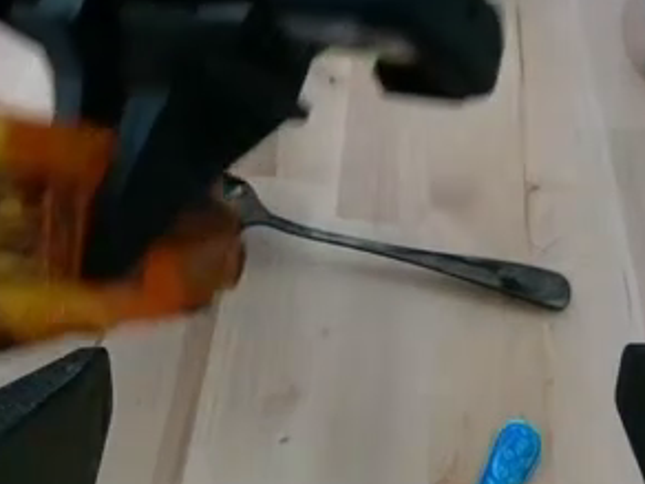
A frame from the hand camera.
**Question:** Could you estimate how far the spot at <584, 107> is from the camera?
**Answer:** 384mm.

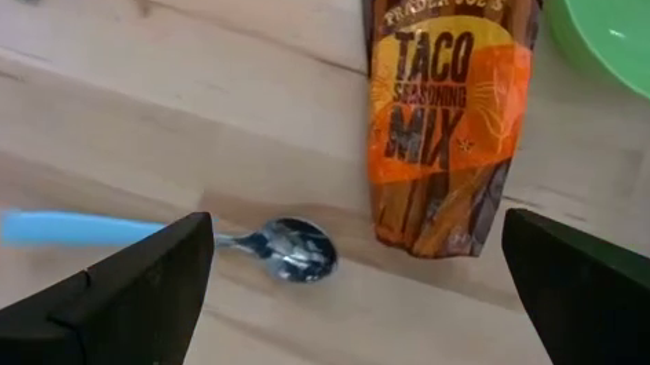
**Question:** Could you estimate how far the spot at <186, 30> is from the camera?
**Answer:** 205mm.

